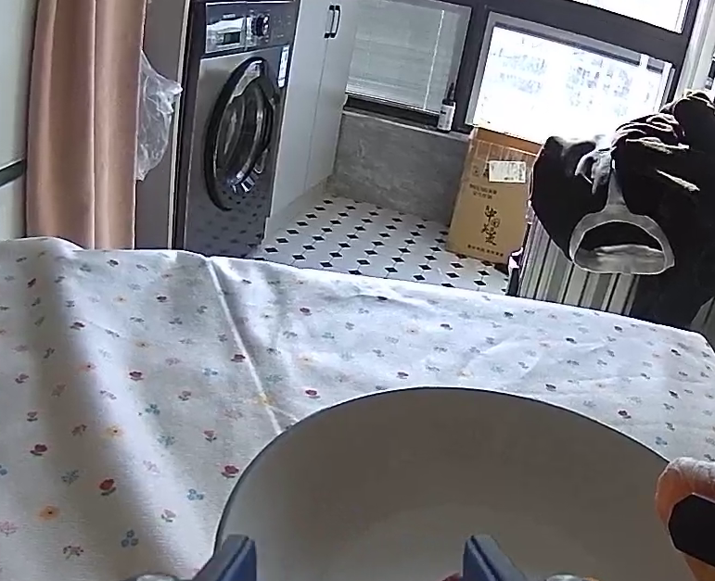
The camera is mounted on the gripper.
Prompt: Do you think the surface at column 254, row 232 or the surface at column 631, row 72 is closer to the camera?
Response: surface at column 254, row 232

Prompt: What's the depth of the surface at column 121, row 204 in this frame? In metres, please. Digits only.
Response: 1.27

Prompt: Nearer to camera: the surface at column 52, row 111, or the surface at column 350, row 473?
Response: surface at column 350, row 473

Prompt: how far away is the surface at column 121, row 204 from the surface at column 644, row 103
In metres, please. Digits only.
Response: 2.12

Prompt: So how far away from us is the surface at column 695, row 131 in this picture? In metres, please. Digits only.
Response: 1.09

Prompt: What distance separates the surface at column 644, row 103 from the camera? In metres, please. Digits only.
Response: 2.55

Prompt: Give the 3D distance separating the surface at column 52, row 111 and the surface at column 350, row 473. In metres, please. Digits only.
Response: 1.04

